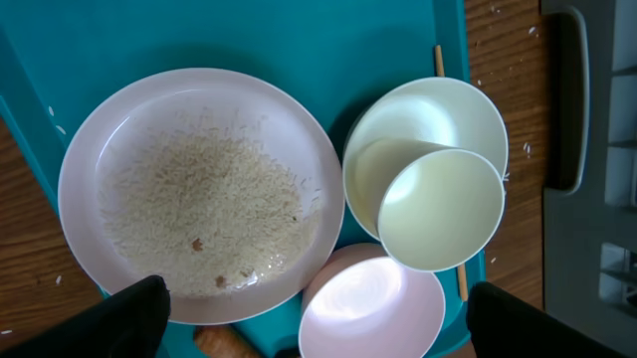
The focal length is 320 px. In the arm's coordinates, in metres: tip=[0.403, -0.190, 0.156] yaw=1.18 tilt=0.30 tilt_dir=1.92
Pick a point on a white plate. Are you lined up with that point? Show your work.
White plate: pixel (191, 90)
Going straight down, the gripper lands at: (272, 174)
Gap right in the image ~ -0.051 m
Gap up in the image ~ 0.058 m
Image right, in the arm's axes = (cos(yaw), sin(yaw)) = (cos(1.18), sin(1.18)) = (0.381, 0.925)
Image up, in the arm's axes = (-sin(yaw), cos(yaw)) = (-0.925, 0.381)
Move = gap right * image right + gap up * image up = -0.051 * (0.381, 0.925) + 0.058 * (-0.925, 0.381) = (-0.073, -0.025) m
New position = tip + move = (0.403, -0.190) + (-0.073, -0.025) = (0.330, -0.215) m
Length of the move = sqrt((-0.073)**2 + (-0.025)**2) = 0.077 m
Lined up (within 0.02 m)? 0.077 >= 0.02, so no
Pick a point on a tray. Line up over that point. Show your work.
Tray: pixel (334, 50)
Going straight down, the gripper lands at: (272, 174)
Gap right in the image ~ 0.047 m
Gap up in the image ~ 0.088 m
Image right, in the arm's axes = (cos(yaw), sin(yaw)) = (cos(1.18), sin(1.18)) = (0.381, 0.925)
Image up, in the arm's axes = (-sin(yaw), cos(yaw)) = (-0.925, 0.381)
Move = gap right * image right + gap up * image up = 0.047 * (0.381, 0.925) + 0.088 * (-0.925, 0.381) = (-0.063, 0.077) m
New position = tip + move = (0.403, -0.190) + (-0.063, 0.077) = (0.340, -0.113) m
Length of the move = sqrt((-0.063)**2 + 0.077**2) = 0.099 m
Lined up before moving (within 0.02 m)? 0.099 >= 0.02, so no
